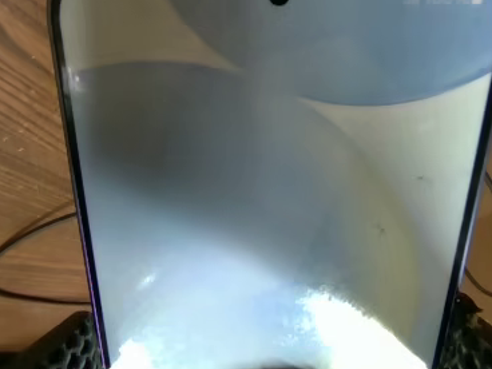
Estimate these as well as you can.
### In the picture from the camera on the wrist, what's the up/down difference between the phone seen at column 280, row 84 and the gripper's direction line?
56 millimetres up

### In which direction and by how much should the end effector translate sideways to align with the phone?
5 millimetres to the right

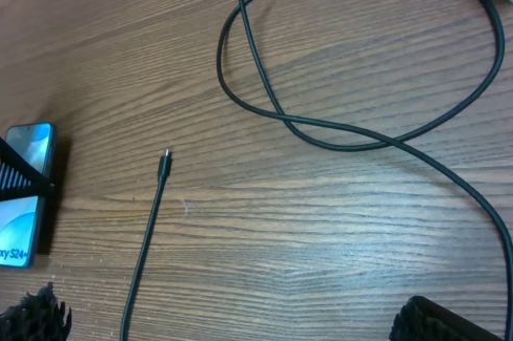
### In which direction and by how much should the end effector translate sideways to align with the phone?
236 millimetres to the left

